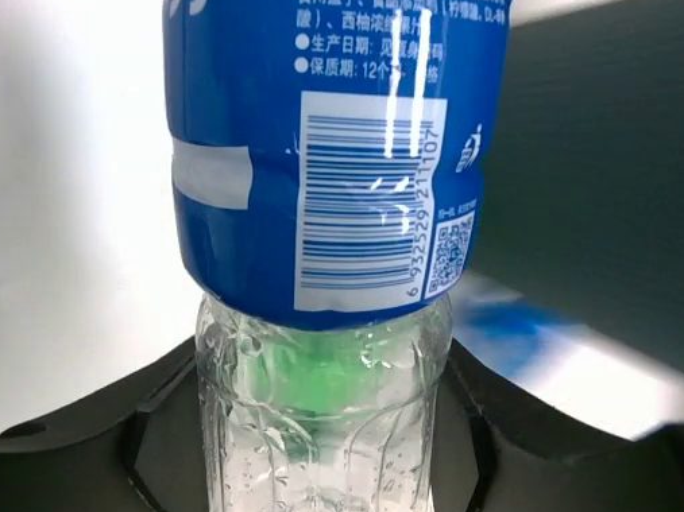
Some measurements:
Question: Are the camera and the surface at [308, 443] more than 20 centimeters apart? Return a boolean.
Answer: False

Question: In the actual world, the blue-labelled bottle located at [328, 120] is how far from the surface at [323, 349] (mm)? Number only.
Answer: 40

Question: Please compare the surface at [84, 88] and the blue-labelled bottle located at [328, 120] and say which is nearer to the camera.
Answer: blue-labelled bottle located at [328, 120]

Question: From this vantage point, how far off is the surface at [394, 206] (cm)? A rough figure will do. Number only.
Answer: 8

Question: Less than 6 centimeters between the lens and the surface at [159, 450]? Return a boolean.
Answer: False

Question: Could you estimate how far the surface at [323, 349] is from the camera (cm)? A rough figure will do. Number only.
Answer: 9

